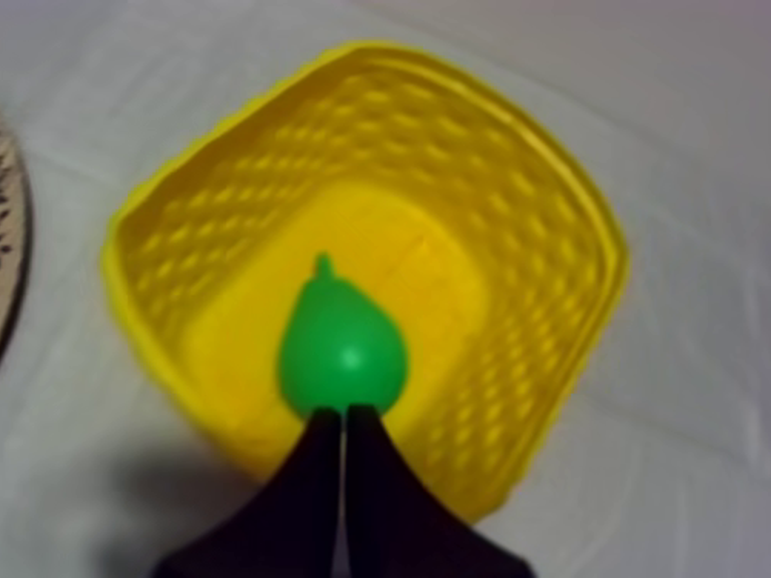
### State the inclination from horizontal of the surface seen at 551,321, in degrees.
approx. 77°

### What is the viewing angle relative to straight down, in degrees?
approx. 29°

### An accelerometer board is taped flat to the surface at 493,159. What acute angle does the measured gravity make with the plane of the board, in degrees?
approx. 6°

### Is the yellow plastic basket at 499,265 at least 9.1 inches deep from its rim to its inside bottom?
no

